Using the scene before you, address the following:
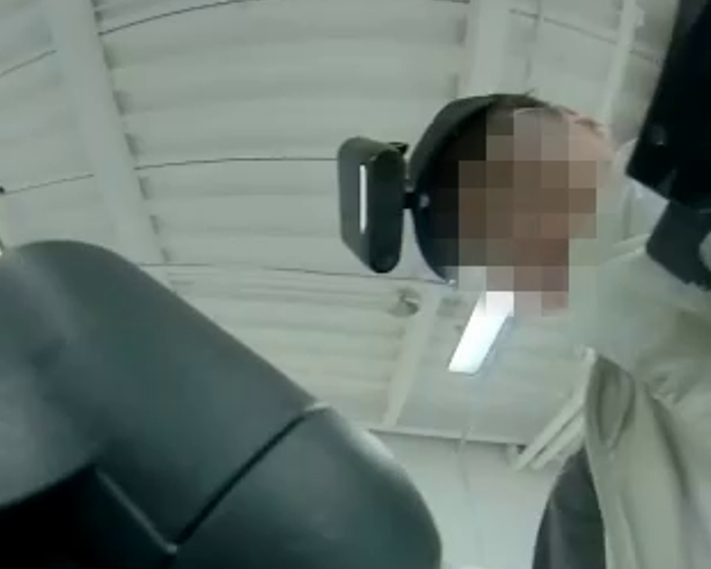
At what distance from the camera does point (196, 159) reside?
1696mm

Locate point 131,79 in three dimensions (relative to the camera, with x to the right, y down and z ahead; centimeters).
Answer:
(-100.6, -106.6, 142.1)

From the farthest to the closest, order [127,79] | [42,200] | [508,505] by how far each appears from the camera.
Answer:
[508,505] > [42,200] > [127,79]

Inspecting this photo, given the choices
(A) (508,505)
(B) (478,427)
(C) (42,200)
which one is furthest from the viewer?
(B) (478,427)

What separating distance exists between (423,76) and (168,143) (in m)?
1.24

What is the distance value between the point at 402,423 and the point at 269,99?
257.0 centimetres

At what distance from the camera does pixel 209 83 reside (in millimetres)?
1479

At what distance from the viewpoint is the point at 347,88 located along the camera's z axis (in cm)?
151.4

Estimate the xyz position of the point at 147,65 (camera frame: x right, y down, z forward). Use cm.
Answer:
(-90.0, -109.6, 139.5)

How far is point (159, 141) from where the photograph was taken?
1623mm

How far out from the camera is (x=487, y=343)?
6.260 feet

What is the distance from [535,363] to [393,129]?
6.130ft

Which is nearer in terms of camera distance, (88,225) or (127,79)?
(127,79)

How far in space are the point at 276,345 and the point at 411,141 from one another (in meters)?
1.65

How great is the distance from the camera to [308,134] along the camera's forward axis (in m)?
1.64

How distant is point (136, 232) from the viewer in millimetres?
1824

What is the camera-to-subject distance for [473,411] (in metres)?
2.79

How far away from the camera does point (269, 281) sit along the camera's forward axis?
2168mm

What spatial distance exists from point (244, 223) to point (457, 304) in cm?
136.0

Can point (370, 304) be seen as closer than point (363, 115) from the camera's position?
No

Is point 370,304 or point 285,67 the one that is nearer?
point 285,67

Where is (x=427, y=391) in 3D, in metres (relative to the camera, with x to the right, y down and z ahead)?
(0.600, 0.832, 2.708)

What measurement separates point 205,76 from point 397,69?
2.755 feet
